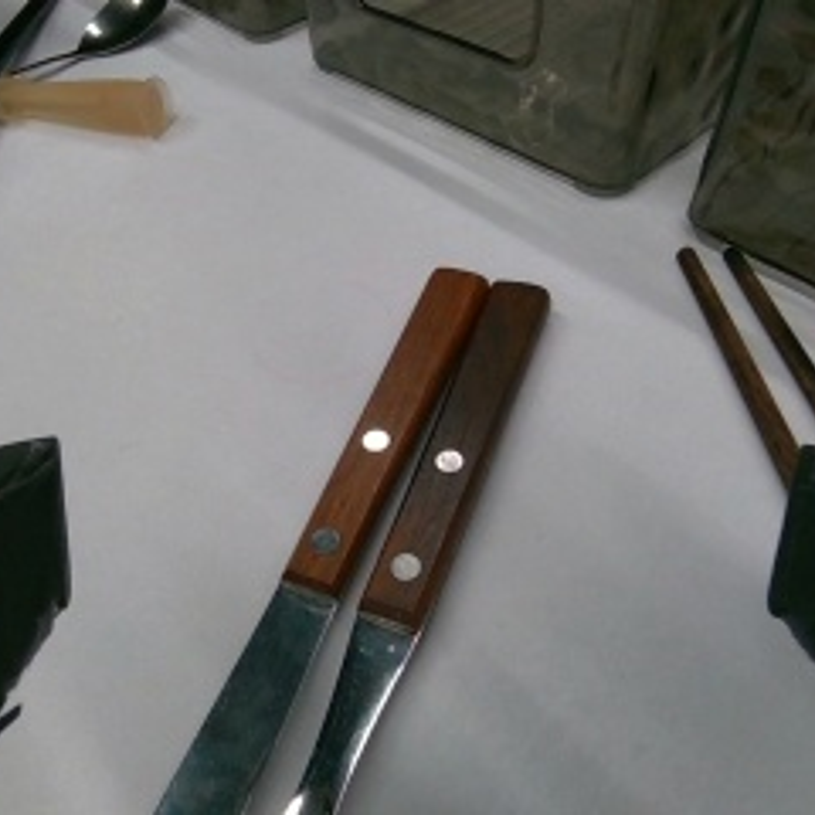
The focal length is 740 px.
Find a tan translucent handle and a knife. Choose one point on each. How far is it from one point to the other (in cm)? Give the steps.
Tan translucent handle: pixel (117, 106), depth ≈ 28.5 cm
Knife: pixel (426, 534), depth ≈ 14.8 cm
Gap in the image plane ≈ 17.6 cm
Depth gap = 28.5 − 14.8 = 13.7 cm
Total distance = √(gap in the image plane² + depth gap²) = √(17.6² + 13.7²) = 22.3 cm
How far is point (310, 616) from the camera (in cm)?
14.4
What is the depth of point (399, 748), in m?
0.13
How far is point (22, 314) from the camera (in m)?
0.22
